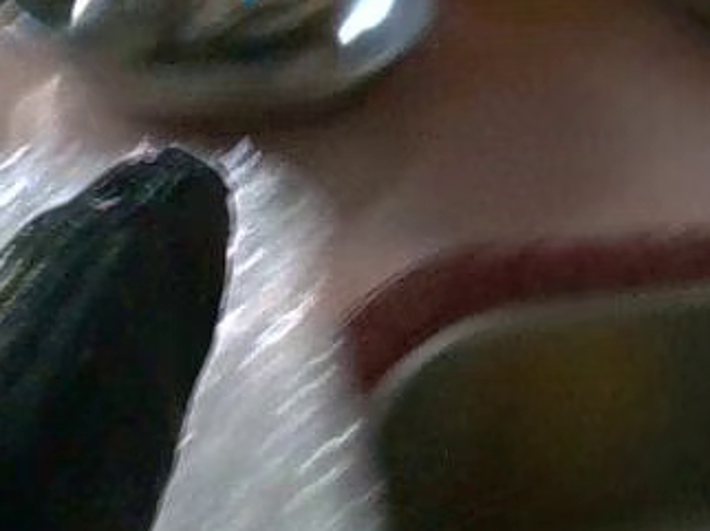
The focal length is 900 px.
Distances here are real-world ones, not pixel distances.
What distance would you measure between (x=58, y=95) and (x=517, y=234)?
176 millimetres

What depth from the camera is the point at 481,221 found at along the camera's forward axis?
11.28 inches

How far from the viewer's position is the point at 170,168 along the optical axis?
0.092 metres

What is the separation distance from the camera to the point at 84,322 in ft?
0.227

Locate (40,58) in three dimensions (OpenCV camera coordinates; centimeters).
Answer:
(-12.3, -8.2, 35.8)

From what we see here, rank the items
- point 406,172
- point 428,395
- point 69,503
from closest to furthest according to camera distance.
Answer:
point 69,503 < point 428,395 < point 406,172

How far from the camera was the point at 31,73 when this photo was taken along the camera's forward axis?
1.143 feet

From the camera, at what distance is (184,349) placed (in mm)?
89

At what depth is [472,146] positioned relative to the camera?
1.060 ft

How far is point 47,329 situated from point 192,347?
0.085ft

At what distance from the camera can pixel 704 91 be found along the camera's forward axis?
0.368 meters

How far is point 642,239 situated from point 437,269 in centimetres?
7.3

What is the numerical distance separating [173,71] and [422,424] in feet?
0.503

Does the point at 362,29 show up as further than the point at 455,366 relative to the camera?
Yes

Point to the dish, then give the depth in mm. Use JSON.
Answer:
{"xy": [243, 14], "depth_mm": 348}

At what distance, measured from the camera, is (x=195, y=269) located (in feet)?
0.305

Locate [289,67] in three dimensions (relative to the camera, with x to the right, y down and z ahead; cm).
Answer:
(-2.5, -7.6, 33.5)

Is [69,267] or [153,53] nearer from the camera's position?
[69,267]
